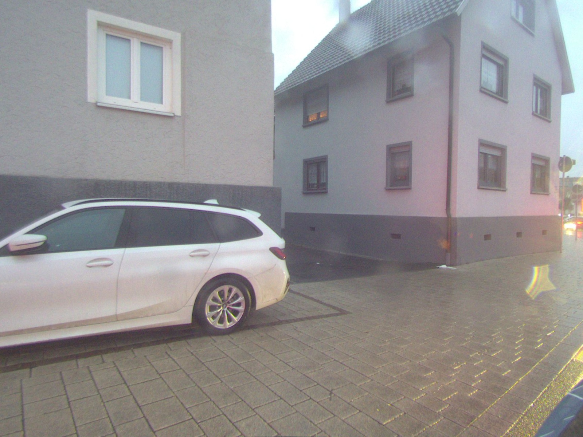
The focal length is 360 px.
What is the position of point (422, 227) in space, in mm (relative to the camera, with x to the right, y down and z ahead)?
(3913, 251, 10837)

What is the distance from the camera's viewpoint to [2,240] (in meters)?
3.02

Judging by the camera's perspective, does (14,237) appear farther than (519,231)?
No

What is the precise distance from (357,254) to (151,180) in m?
8.73

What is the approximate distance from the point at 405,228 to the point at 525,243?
479 cm

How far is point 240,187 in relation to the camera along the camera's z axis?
640cm

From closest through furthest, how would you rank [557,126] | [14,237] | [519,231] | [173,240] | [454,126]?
[14,237] → [173,240] → [454,126] → [519,231] → [557,126]

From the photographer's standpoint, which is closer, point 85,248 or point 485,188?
point 85,248

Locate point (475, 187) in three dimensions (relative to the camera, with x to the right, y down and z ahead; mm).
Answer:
(5323, -864, 10509)

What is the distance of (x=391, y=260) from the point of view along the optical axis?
1049cm

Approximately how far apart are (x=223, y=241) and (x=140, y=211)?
93cm

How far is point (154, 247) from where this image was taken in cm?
366

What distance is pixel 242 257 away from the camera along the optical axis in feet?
13.6

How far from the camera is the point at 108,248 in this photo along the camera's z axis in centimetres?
347

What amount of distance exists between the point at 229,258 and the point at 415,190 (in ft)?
27.9

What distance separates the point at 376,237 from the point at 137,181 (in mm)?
8644

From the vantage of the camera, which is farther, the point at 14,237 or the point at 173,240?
the point at 173,240

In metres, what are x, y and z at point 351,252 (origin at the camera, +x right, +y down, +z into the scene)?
(2.16, 1.18, 13.19)

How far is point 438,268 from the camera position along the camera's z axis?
9.09 meters

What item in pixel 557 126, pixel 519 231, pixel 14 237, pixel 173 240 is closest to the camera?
pixel 14 237

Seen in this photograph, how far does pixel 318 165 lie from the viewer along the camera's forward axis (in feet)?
49.6

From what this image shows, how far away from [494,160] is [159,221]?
37.9 ft

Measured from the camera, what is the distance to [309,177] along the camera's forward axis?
15.7 metres
